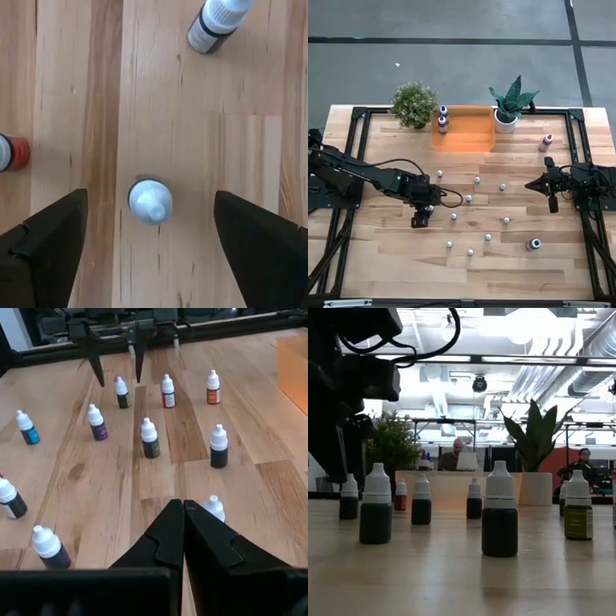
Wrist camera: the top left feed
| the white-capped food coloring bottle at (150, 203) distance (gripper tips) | 0.7 cm |
